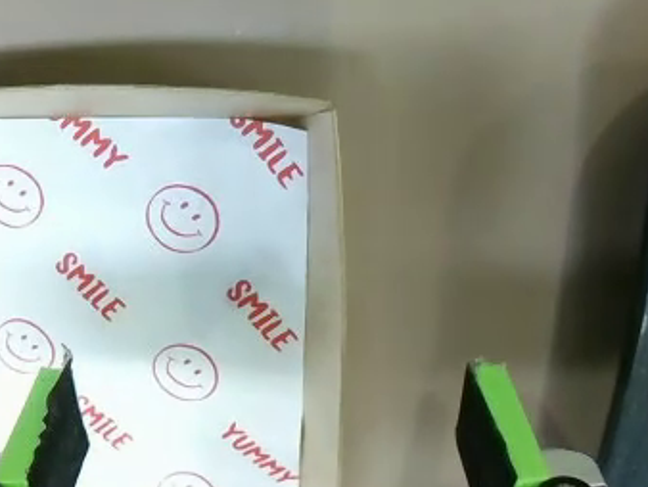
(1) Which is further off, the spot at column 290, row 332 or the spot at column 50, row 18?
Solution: the spot at column 290, row 332
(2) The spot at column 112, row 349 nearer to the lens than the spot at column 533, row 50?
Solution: no
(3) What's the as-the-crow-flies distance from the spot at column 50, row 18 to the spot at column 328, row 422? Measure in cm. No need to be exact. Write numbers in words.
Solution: twelve centimetres
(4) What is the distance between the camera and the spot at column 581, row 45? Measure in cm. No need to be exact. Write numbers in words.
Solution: fifteen centimetres
